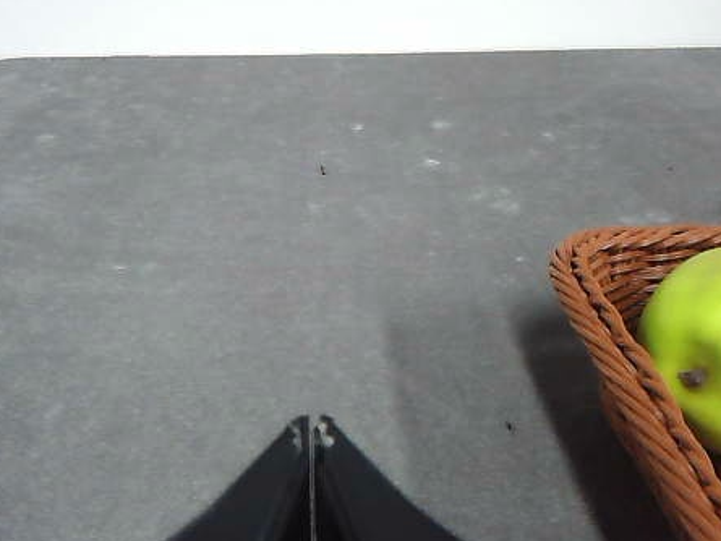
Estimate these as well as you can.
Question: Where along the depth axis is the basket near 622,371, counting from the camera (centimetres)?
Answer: 23.3 centimetres or so.

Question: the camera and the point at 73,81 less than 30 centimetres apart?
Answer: no

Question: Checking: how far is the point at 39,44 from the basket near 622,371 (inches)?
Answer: Looks like 25.9 inches.

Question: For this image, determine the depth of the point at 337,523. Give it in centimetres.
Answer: The camera is 9.5 centimetres from the point at 337,523.

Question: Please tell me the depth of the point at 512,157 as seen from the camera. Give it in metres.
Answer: The depth is 0.534 metres.

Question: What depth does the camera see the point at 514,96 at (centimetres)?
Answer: It's 64.1 centimetres away.

